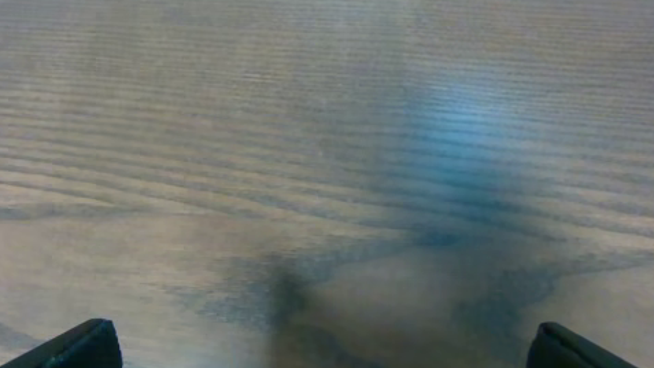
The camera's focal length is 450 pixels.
**Question:** Work out how far the point at x=202, y=349 is from the camera's viewpoint. (Unit: cm) Write numbers in words.
**Answer:** Eighteen centimetres.

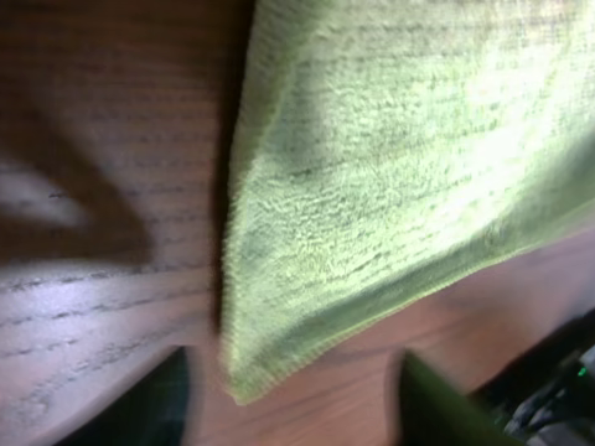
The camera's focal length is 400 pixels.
**Question:** Work out how far the point at x=10, y=418 is from the camera's viewpoint. (Unit: cm) Write numbers in words.
**Answer:** Eleven centimetres.

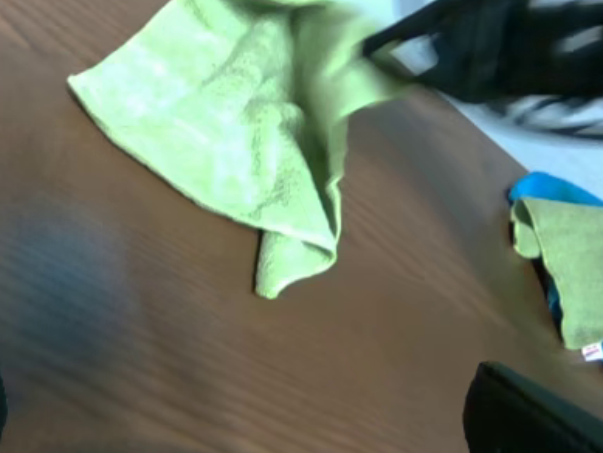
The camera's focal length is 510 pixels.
**Question:** Work out how far the point at x=211, y=58 is from the camera's viewpoint. (Unit: cm) Write numbers in words.
**Answer:** Thirty-six centimetres.

